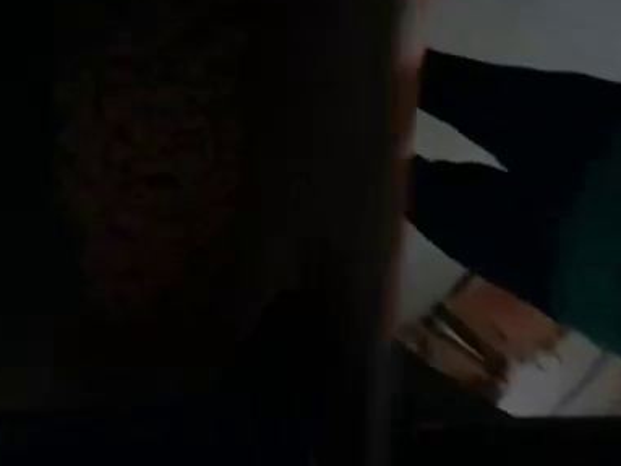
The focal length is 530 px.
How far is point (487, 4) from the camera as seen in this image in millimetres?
1558

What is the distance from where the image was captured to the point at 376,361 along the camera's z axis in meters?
0.07

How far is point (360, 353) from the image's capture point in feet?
0.25

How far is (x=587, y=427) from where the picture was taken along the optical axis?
37mm

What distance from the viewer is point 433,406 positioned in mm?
62

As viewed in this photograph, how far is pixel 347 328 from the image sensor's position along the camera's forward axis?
82 mm

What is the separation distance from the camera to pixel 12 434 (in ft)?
0.11
